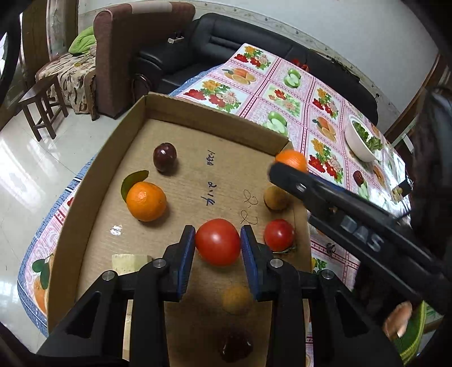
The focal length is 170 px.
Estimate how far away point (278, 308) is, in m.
0.051
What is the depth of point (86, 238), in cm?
11.8
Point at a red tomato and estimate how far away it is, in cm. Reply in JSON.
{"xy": [217, 240], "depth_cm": 11.1}
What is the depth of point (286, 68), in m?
0.391
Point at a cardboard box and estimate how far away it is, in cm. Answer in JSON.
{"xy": [243, 147], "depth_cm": 23.2}
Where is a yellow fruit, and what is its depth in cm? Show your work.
Pixel: (276, 199)
Edge pixels: (264, 192), (287, 205)
Size in the image = sqrt((287 - 264)^2 + (205 - 192)^2) = 26 px
Physical size: about 3.0 cm
Distance from the camera = focal length * physical size / size in the image = 170 * 3.0 / 26 = 19.6 cm
